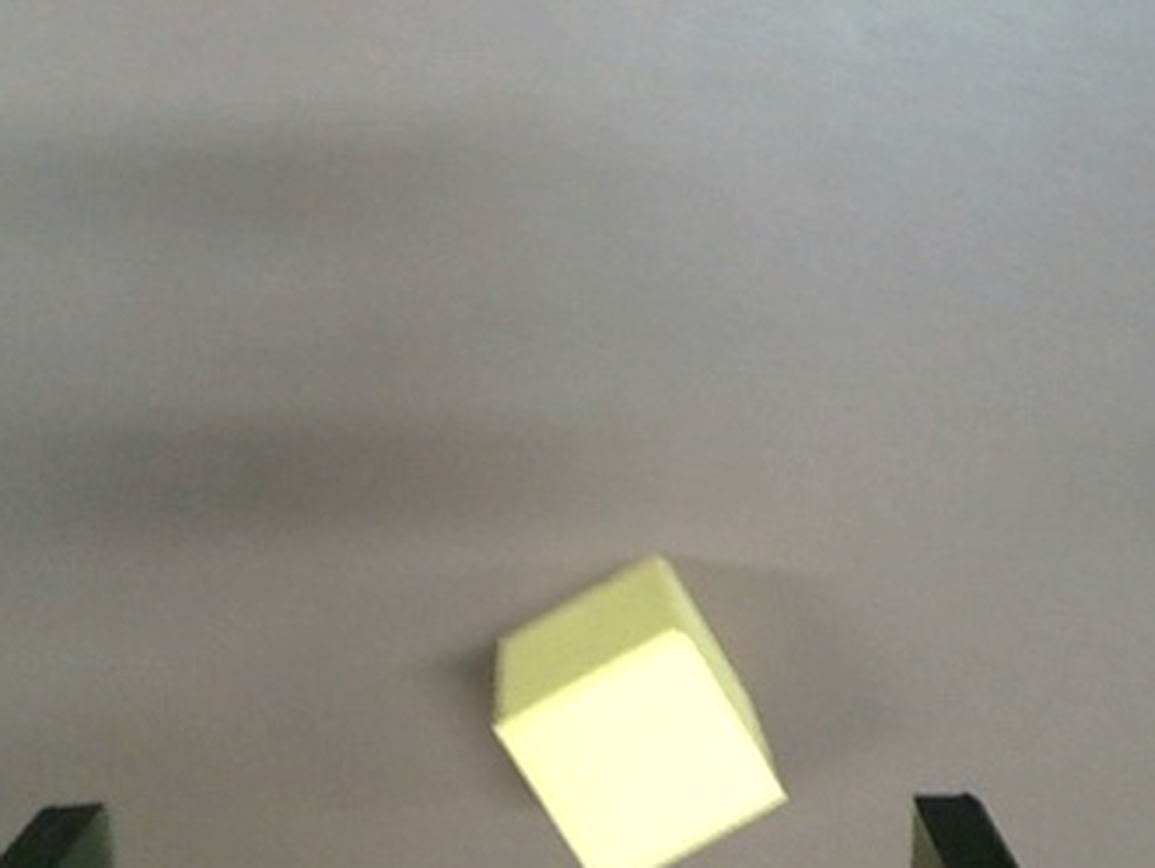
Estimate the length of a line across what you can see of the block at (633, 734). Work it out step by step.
Real size ≈ 8.2 cm
Edges: (563, 608), (697, 850)
Size in the image = √((697 − 563)² + (850 − 608)²) = 277 px
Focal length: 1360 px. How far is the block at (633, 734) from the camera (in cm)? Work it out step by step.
Depth = focal length × real size / size in the image = 1360 × 8.2 / 277 = 40.3 cm
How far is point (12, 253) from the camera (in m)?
0.412
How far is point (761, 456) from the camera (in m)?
0.429
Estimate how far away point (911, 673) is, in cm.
44.3
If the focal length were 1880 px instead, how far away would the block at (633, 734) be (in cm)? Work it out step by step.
Depth = focal length × real size / size in the image = 1880 × 8.2 / 277 = 55.7 cm
